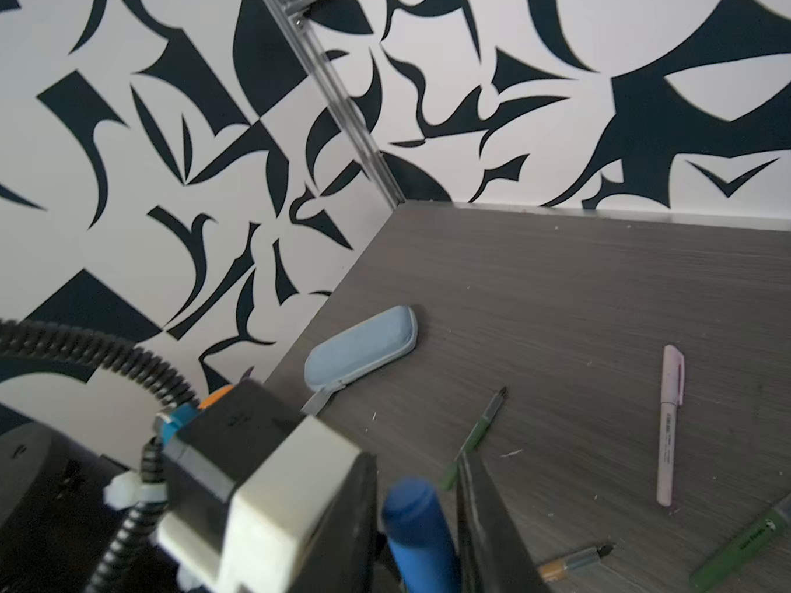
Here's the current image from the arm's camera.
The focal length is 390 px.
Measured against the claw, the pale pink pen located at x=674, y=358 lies right.
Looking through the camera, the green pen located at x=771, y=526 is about 283 millimeters away.
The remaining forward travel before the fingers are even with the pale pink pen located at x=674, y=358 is 239 millimeters.
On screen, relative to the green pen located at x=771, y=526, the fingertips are higher.
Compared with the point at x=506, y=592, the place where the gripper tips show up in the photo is higher.
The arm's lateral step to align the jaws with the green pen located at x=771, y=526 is 251 millimeters right.
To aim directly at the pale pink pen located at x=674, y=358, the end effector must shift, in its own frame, down.
